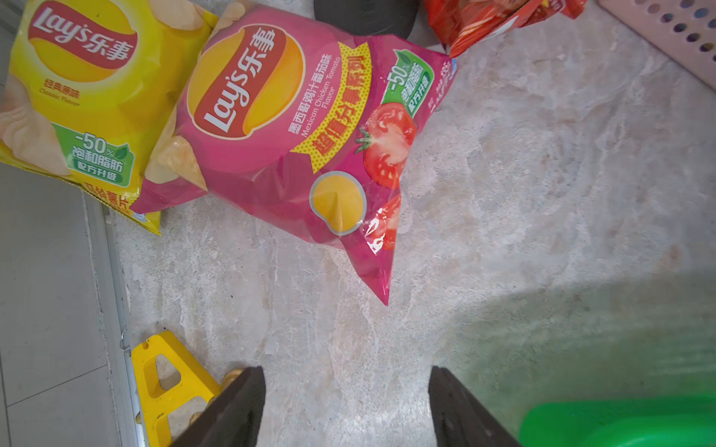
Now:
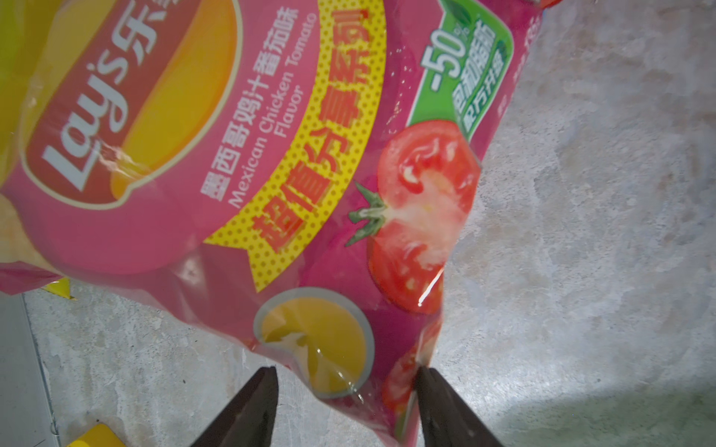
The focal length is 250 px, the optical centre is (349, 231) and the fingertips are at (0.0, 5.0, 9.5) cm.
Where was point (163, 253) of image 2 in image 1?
[269, 157]
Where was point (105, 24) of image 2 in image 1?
[233, 58]
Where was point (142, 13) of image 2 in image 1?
[253, 54]
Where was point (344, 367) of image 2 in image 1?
[352, 212]
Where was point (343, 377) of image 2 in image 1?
[352, 218]
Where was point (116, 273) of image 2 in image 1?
[240, 170]
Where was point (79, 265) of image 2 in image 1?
[222, 169]
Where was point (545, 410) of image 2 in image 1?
[481, 308]
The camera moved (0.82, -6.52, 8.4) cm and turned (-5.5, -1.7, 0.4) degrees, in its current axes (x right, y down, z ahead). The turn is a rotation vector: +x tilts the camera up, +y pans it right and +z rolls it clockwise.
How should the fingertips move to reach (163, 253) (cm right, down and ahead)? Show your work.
Match in image 1: (269, 157)
Lens distortion: small, but non-square pixels can throw off triangulation
Estimated depth ≈ 7.5 cm
Right of the camera = (x - centre x) × depth / focal length = (163 - 349) × 7.5 / 250 = -5.6 cm
Down from the camera = (y - centre y) × depth / focal length = (253 - 231) × 7.5 / 250 = 0.7 cm
From the fingertips = (right, down, depth) - fingertips = (-5.6, 0.7, 7.5) - (0.0, 5.0, 9.5) = (-5.6, -4.3, -2.0) cm
Between the fingers? no
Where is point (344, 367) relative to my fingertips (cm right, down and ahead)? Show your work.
Match in image 1: (352, 212)
Lens distortion: small
Corrected for the turn = (352, 212) rotated by (5.5, 1.7, -0.4) degrees = (359, 188)
Parallax in y = 188 - 367 = -179 px
Pixels from centre = 188 - 231 = -43 px
Depth = (focal length × move down - pixels from centre × move ahead) / parallax = (250 × (-6.52) - (-43) × 8.4) / (-179) = (-1630 - (-361.2)) / (-179) = -1268.8 / (-179) = 7.1 cm
Right of the camera ≈ -0.1 cm
Down from the camera ≈ 3.6 cm
From the fingertips = (right, down, depth) - fingertips = (-0.1, 3.6, 7.1) - (0.0, 5.0, 9.5) = (-0.1, -1.4, -2.4) cm
Between the fingers? no
